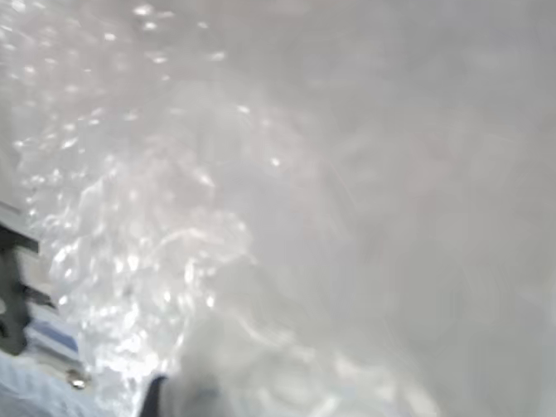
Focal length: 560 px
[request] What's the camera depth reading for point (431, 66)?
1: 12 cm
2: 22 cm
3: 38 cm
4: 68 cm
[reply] 1
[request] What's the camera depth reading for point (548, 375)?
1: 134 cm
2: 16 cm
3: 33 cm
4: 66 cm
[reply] 2
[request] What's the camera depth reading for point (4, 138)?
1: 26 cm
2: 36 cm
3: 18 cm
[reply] 3
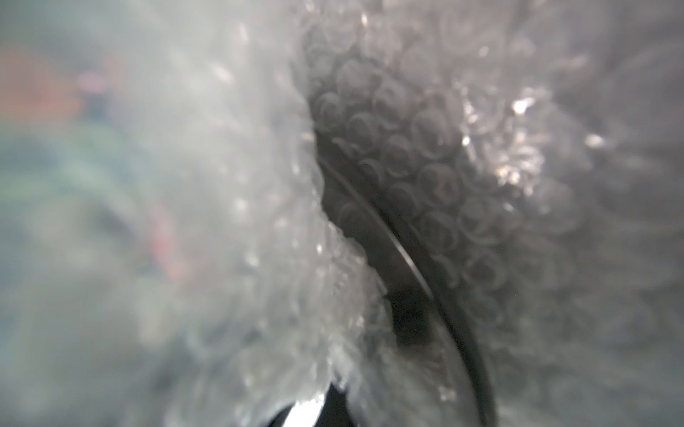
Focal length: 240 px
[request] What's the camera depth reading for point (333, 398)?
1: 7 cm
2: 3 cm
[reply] 1
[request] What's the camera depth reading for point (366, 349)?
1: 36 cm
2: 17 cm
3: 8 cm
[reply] 3
